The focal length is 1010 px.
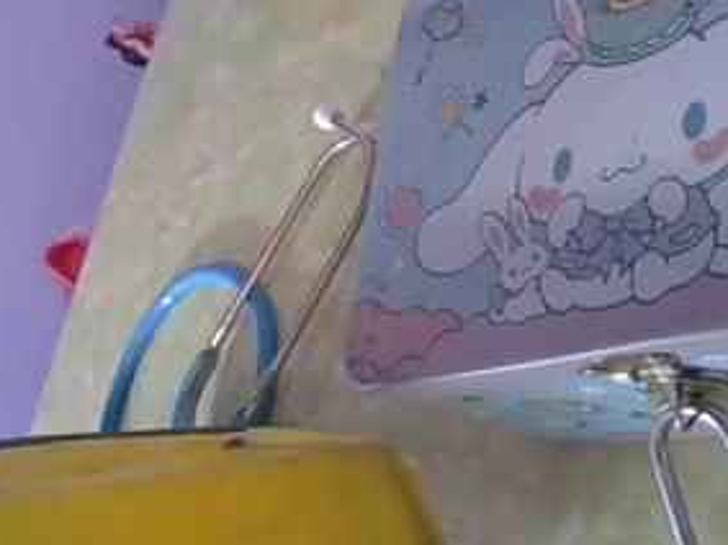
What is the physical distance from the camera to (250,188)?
0.522 m

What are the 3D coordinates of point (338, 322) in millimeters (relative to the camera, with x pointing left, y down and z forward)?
(10, 21, 413)

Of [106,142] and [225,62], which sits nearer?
[225,62]

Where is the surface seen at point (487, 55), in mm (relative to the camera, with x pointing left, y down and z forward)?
(-32, -55, 259)

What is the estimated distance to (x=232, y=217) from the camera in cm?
52.7

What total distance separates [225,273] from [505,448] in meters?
0.223

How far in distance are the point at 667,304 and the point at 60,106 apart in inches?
25.78

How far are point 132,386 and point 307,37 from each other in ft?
0.686

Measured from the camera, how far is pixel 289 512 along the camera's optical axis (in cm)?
8.4

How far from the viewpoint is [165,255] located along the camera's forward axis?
1.899ft

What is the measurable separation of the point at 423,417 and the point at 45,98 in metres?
0.512

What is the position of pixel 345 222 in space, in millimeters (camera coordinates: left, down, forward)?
(7, -21, 433)

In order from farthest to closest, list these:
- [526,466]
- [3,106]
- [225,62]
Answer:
[3,106], [225,62], [526,466]

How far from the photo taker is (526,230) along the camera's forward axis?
225mm

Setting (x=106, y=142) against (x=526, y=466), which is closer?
(x=526, y=466)

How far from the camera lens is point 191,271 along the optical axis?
52.6 cm

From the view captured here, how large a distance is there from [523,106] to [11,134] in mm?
583

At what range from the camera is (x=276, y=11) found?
1.871 feet

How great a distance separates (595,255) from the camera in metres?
0.204

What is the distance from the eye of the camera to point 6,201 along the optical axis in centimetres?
73.9

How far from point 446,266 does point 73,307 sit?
1.574 ft

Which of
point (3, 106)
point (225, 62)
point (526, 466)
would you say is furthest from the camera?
point (3, 106)
